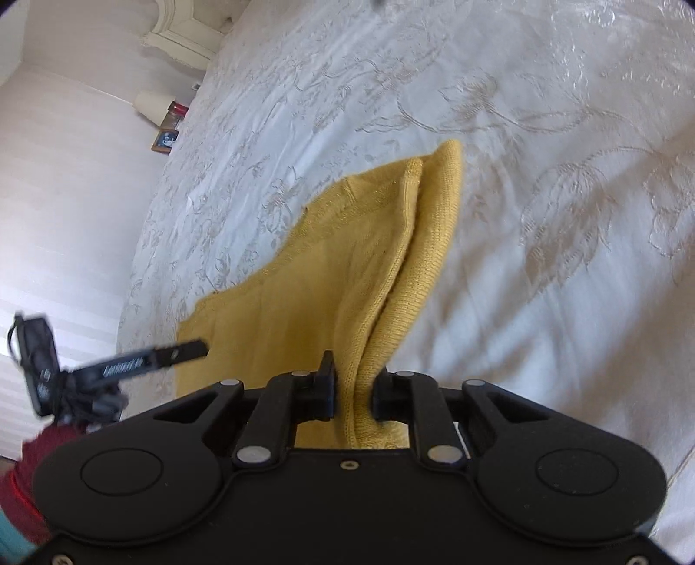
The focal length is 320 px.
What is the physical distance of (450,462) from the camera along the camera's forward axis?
0.05m

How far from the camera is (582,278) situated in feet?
0.35

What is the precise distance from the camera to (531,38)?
0.14 metres

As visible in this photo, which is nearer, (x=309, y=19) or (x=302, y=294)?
(x=302, y=294)

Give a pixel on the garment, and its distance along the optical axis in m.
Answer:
(326, 261), 0.211 m

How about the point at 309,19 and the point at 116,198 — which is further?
the point at 116,198

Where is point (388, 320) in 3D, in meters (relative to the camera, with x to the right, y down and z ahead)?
(0.014, 0.013, 0.119)

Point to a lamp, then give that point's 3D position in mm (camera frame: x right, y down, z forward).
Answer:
(152,104), at (-1120, -1022, 1361)

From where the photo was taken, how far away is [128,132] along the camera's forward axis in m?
1.45

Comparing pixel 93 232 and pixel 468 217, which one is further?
pixel 93 232

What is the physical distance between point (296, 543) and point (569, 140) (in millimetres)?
176

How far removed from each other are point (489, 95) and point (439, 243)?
4.40 inches

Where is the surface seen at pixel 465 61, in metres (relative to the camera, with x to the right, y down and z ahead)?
(0.079, -0.155, 0.173)

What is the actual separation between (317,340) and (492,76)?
0.20 metres

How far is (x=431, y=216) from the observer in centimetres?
12.7

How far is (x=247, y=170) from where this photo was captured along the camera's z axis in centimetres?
38.9

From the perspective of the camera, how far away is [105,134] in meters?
1.33

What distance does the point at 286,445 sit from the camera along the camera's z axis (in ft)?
0.20

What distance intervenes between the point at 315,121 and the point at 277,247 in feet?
0.44
